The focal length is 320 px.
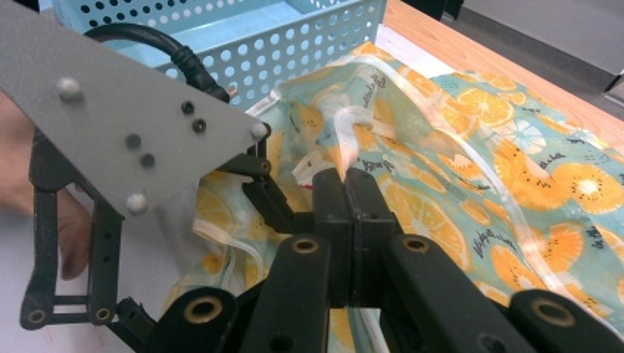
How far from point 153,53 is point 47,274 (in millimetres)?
324

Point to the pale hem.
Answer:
(349, 125)

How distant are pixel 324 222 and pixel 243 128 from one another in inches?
2.68

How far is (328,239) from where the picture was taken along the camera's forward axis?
80 millimetres

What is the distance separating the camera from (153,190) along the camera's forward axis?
4.50 inches

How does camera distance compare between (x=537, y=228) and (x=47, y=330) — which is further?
(x=537, y=228)

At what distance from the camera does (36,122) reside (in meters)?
0.093

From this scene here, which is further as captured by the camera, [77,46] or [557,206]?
[557,206]

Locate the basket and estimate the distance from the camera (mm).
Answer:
(295,44), 284 mm

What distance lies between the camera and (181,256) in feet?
0.745

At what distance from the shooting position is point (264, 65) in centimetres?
28.2

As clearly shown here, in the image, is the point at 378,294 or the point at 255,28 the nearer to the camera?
the point at 378,294

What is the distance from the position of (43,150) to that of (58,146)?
4.1 centimetres

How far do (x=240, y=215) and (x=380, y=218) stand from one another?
12.5 centimetres

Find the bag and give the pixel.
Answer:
(471, 147)

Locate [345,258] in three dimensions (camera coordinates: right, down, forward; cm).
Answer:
(0.8, 2.1, 8.1)

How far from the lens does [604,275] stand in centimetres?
20.3

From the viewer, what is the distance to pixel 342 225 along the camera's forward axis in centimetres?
8.0

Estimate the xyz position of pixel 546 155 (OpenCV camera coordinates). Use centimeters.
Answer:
(19.6, -1.7, 26.4)

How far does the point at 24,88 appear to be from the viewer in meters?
0.090
